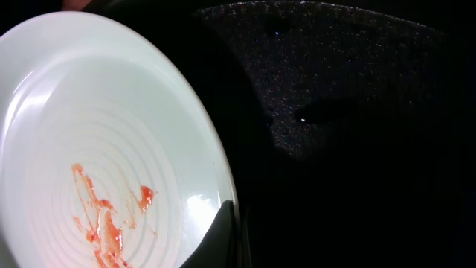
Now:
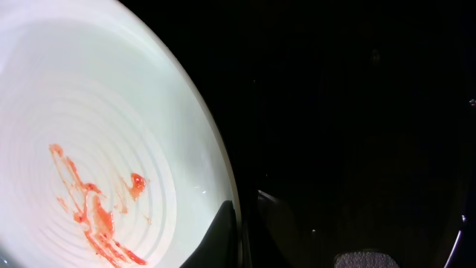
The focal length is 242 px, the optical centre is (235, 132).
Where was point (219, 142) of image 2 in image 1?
moved
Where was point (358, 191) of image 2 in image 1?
out of view
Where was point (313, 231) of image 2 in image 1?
out of view
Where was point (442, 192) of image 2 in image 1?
out of view
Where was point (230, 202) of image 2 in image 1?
on the gripper
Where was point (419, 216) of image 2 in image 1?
out of view
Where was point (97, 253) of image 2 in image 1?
out of view
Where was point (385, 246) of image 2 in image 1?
out of view
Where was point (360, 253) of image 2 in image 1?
out of view
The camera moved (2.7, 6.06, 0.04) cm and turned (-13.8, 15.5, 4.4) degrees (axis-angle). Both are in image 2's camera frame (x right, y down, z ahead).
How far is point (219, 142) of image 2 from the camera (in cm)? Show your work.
Match in image 1: it moved, so can't triangulate
Estimated depth ≈ 10.2 cm
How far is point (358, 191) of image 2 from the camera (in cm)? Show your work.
Match in image 1: out of view, so can't triangulate
Estimated depth ≈ 10.3 cm
